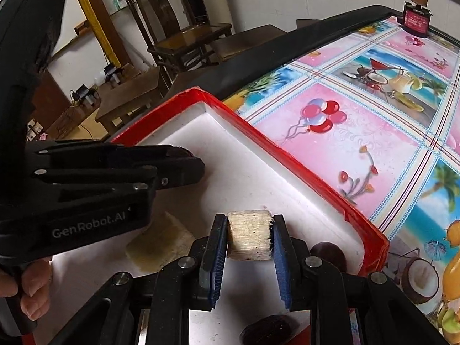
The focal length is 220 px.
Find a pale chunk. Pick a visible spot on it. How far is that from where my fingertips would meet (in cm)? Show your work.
Where the fingertips would meet: at (249, 224), depth: about 12.9 cm
Pale chunk: at (248, 234), depth: about 10.8 cm
Ahead = object depth - fingertip depth = 10.8 - 12.9 = -2.1 cm
Right of the fingertips: about 0.0 cm
Down from the fingertips: about -0.1 cm
Distance = sqrt(ahead^2 + right^2 + down^2) = sqrt((-2.1)^2 + 0.0^2 + (-0.1)^2) = 2.1 cm
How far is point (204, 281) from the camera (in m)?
0.07
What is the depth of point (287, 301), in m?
0.06
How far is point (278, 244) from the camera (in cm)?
9.1
